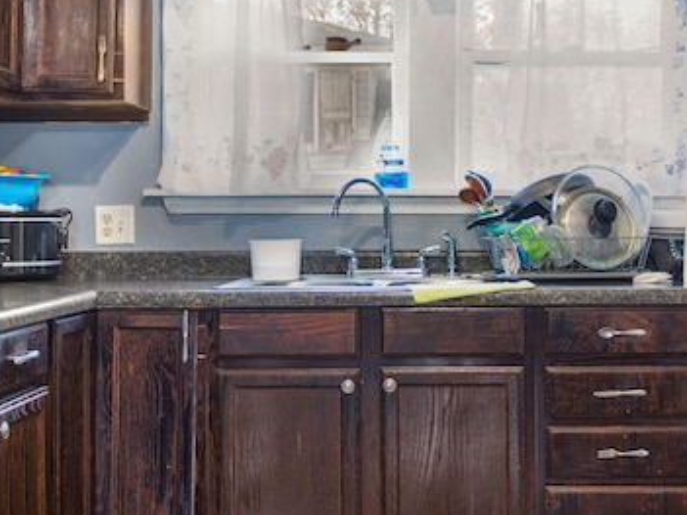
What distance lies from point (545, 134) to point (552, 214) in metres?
0.33

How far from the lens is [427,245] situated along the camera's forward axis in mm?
2808

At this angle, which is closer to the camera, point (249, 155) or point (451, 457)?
point (451, 457)

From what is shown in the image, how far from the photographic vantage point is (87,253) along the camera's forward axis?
2.90m

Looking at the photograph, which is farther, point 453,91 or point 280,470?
point 453,91

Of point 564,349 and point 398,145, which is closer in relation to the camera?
point 564,349

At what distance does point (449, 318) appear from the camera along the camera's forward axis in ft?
7.29

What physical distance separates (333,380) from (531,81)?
3.50 feet

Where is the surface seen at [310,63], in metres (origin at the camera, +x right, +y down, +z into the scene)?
(-0.10, -0.56, 2.80)

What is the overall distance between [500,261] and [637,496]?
2.28 ft

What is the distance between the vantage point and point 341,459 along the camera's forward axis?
89.0 inches

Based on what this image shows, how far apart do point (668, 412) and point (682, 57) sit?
3.50ft

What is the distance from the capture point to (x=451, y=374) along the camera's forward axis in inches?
87.6

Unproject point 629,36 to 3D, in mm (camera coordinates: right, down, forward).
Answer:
(820, -635, 2666)

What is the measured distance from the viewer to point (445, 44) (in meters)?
2.74

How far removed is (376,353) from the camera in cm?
224

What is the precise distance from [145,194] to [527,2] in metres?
1.23

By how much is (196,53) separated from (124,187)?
1.47 feet

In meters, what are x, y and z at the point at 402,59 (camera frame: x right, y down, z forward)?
(0.17, -0.58, 2.78)

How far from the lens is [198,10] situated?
2800 millimetres

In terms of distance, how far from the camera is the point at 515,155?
8.94ft
